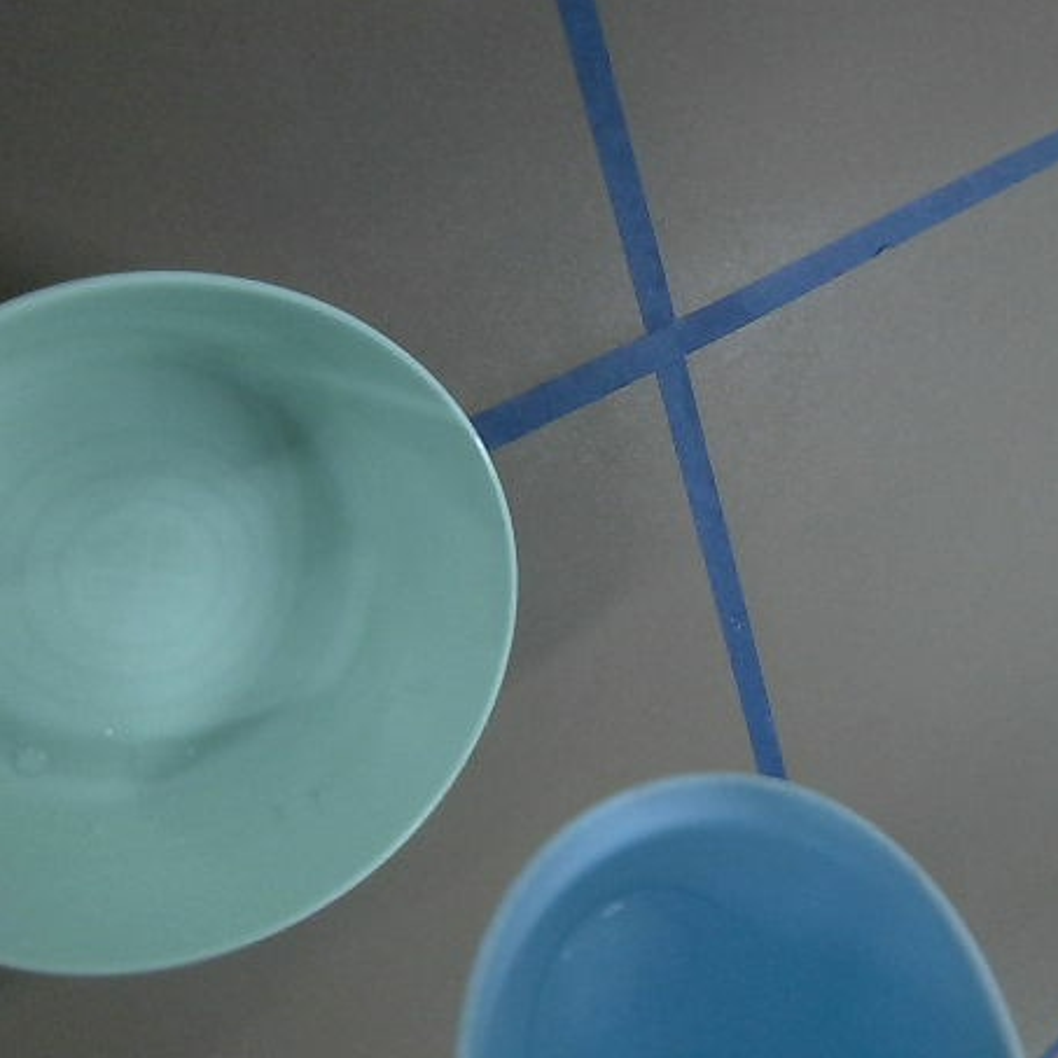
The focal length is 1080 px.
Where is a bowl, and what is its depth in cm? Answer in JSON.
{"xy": [199, 536], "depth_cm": 22.0}
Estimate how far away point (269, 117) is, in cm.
21.4
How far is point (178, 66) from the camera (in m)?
0.203
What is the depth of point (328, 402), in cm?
21.3
